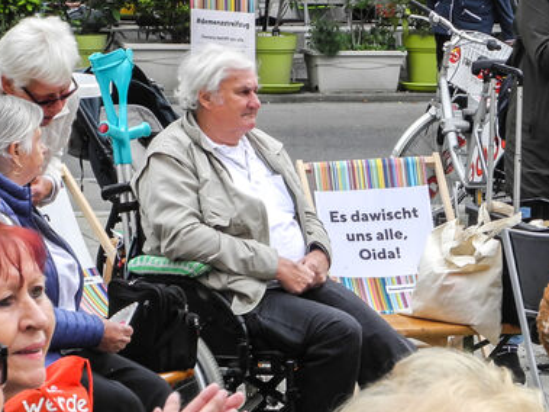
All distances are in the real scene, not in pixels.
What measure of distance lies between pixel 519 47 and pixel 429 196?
30.8 inches

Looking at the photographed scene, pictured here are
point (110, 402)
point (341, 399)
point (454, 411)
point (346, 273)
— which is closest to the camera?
point (454, 411)

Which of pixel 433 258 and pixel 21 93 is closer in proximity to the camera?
pixel 21 93

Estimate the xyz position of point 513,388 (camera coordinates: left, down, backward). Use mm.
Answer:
(-400, 304, -4685)

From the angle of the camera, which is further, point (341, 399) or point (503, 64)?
point (503, 64)

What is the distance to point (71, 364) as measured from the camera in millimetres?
6775

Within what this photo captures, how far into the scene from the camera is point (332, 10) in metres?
29.5

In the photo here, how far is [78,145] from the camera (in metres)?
13.8

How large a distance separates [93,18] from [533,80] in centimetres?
1441

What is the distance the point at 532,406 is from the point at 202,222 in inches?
205

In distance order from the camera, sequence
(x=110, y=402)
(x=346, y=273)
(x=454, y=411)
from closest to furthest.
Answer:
(x=454, y=411) → (x=110, y=402) → (x=346, y=273)

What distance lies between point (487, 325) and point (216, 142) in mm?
1214

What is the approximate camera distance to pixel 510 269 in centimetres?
1018

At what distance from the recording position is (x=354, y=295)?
33.4ft

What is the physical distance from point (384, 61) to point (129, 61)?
1631 cm

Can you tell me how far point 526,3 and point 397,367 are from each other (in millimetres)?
7719

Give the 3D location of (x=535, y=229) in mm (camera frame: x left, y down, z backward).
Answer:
(-989, 91, -10631)

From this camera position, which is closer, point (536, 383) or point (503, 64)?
point (536, 383)

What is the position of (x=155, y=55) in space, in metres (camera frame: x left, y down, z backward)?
(1.14, -1.44, -27.02)

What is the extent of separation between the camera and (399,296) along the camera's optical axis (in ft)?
39.1

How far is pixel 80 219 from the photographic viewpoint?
17948 millimetres

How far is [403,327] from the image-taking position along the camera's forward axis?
10.5 metres

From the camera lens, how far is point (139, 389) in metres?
7.93
